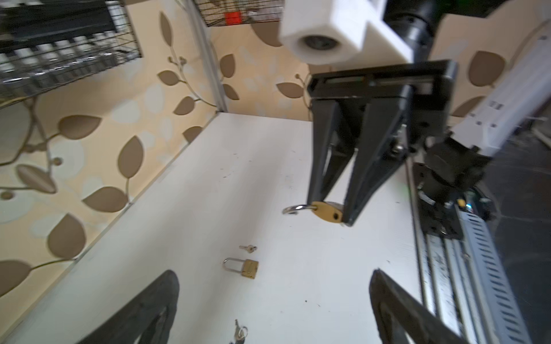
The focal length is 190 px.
Does `assert z(the brass long-shackle padlock at (x=328, y=210)) <= z(the small brass padlock at (x=249, y=268))` pass, with z the distance along the camera's optical axis?
[A] yes
[B] no
-> [A]
If the small brass padlock at (x=249, y=268) and the brass long-shackle padlock at (x=328, y=210) were lined up directly in front of the lens without changing how far each is from it, which would be at least partly hidden, the brass long-shackle padlock at (x=328, y=210) or the small brass padlock at (x=249, y=268)?
[A] the brass long-shackle padlock
[B] the small brass padlock
-> [B]
